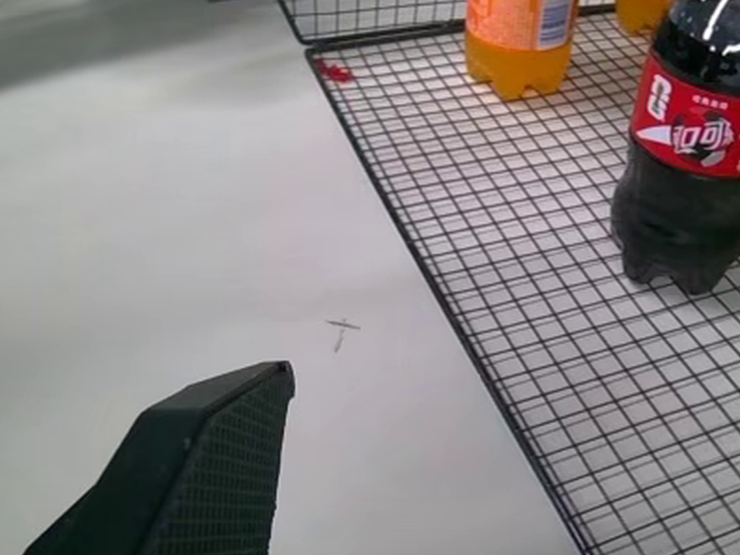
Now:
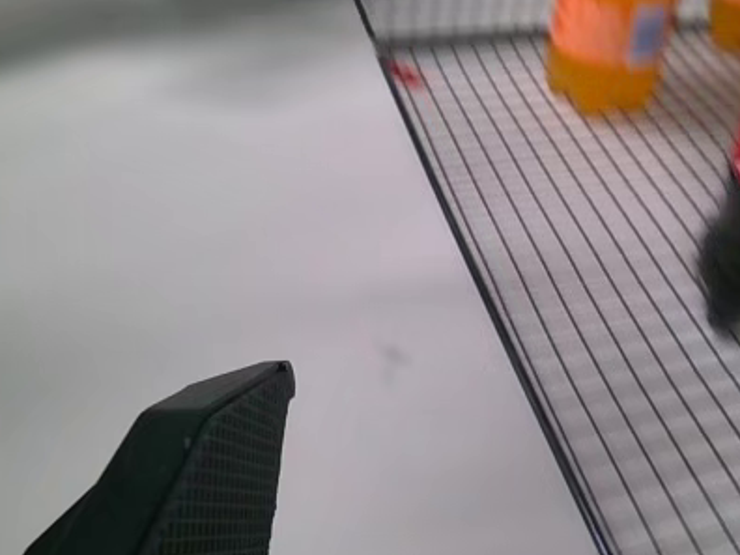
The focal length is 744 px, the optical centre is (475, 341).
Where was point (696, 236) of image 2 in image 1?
[610, 199]
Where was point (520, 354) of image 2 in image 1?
[460, 318]
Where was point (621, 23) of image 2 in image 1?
[531, 12]
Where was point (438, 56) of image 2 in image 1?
[364, 53]
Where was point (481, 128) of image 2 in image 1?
[409, 118]
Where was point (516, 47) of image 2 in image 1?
[437, 40]
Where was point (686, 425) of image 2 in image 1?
[613, 368]
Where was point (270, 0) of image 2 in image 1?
[198, 11]
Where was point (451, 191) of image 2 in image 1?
[386, 178]
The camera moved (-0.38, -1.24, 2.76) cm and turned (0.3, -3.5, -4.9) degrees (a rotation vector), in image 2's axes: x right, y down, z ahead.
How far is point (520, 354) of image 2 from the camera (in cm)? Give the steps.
In image 1: (460, 318)
Lens distortion: small
Without the rotation = (460, 318) rotated by (-0.3, 3.5, 4.9) degrees = (507, 323)
Shift in y = 323 - 354 = -31 px
Pixels from centre = 323 - 341 = -18 px
Depth = (focal length · move down - pixels from centre · move ahead) / shift = (744 · (-1.24) - (-18) · 2.76) / (-31) = (-922.56 - (-49.68)) / (-31) = -872.88 / (-31) = 28.2 cm
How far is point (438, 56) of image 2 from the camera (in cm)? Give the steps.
In image 1: (364, 53)
Lens distortion: small
Without the rotation = (364, 53) rotated by (-0.3, 3.5, 4.9) degrees = (435, 53)
Shift in x = 435 - 438 = -3 px, too small to triangulate
Depth ≈ 42.5 cm
